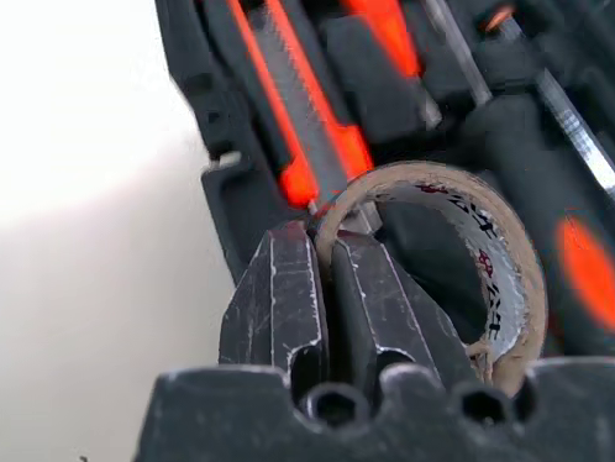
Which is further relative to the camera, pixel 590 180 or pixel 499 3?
pixel 499 3

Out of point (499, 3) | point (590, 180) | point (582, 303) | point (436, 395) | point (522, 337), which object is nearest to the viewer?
point (436, 395)

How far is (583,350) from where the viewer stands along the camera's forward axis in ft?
0.444

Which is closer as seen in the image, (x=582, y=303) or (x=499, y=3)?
(x=582, y=303)

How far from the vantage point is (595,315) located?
0.135m

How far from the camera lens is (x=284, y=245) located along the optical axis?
0.081m

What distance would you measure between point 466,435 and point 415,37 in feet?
0.525

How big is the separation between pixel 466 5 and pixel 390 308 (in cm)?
15.7

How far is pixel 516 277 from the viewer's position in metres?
0.092

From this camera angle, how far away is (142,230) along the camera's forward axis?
16.6 cm

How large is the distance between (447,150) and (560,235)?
0.146 feet

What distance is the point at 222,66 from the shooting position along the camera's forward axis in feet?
0.558

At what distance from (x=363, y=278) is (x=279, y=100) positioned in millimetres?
104

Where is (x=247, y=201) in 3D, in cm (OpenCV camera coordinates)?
(-1.8, -0.9, 14.6)

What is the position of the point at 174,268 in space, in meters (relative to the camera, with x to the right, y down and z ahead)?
(-0.044, 0.012, 0.161)

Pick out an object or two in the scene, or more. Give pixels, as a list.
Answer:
- tape roll (473,266)

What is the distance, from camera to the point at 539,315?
0.091m

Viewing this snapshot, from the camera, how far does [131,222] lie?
16.7cm
